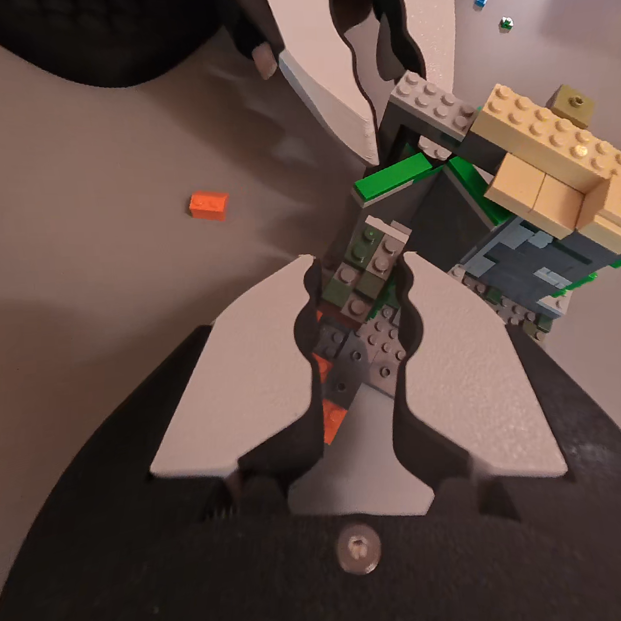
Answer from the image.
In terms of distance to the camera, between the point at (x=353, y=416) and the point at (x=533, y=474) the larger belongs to the point at (x=353, y=416).
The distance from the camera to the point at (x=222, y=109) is 0.225 meters.
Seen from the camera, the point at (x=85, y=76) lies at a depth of 0.217 meters.
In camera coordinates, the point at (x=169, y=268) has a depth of 0.195 meters.
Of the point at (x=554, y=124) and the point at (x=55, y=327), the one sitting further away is the point at (x=55, y=327).
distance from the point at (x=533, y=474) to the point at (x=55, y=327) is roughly 0.194 meters
